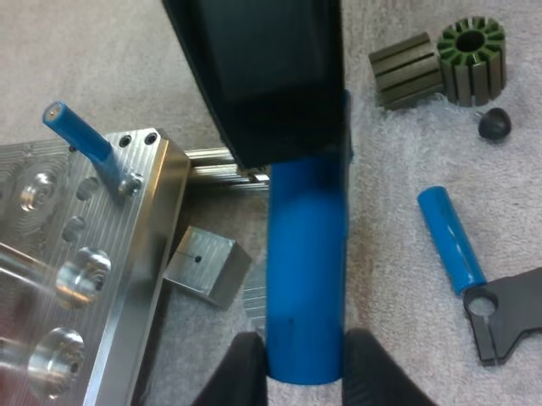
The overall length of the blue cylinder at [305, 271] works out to 43 millimetres.
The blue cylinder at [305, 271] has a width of 15 millimetres.
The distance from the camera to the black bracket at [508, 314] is 266 millimetres.
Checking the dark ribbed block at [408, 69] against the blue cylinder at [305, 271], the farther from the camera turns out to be the dark ribbed block.
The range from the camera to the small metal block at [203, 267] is 329 millimetres.
